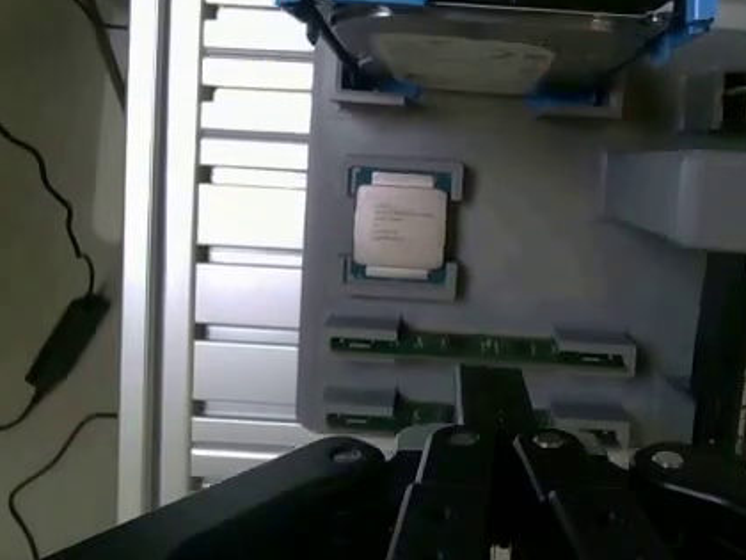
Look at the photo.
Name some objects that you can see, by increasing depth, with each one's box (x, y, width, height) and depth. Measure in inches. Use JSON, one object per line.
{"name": "green expansion card", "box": [330, 332, 304, 41], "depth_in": 13.2}
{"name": "green expansion card", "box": [327, 396, 293, 54], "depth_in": 13.4}
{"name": "black cable adapter", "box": [25, 293, 85, 107], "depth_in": 48.5}

